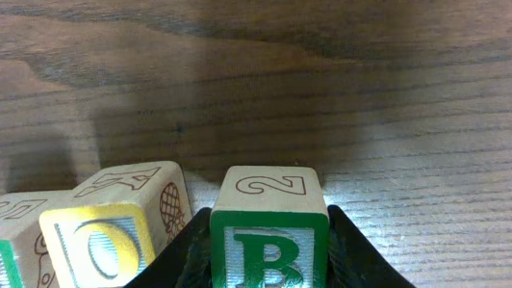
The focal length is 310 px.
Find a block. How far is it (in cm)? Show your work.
Location: (270, 219)
Edges: (210, 227), (328, 227)
Size in the image = 328 - 210 = 118 px
Physical size ~ 2.9 cm
Depth = focal length * physical size / size in the image = 310 * 2.9 / 118 = 7.6 cm
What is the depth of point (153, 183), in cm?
9.3
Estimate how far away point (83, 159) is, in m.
0.112
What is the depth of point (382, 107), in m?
0.101
